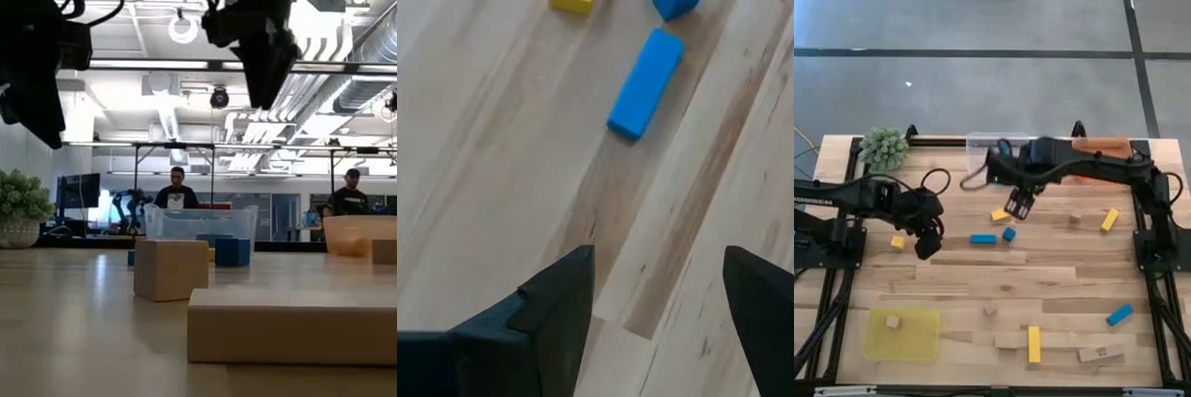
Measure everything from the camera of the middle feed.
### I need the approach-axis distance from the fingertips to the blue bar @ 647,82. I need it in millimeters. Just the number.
153

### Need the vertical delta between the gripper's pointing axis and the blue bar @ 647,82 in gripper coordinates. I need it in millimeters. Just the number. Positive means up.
49

